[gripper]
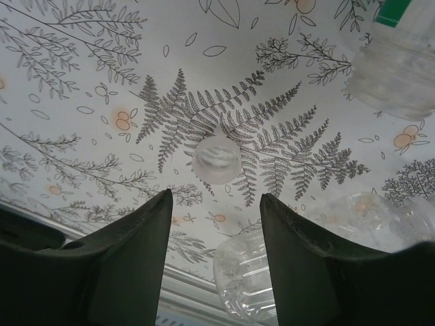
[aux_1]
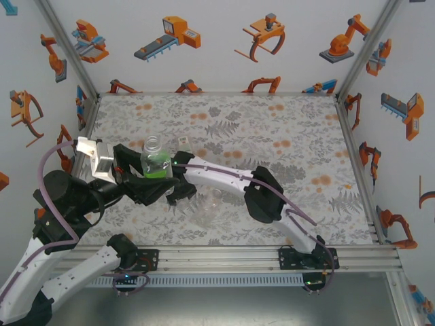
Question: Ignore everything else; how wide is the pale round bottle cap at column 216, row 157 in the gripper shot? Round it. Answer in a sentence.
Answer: The pale round bottle cap at column 216, row 157 in the gripper shot is approximately 3 centimeters in width.

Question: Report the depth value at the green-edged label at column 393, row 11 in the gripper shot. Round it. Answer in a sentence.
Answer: The green-edged label at column 393, row 11 in the gripper shot has a depth from the camera of 10 centimeters.

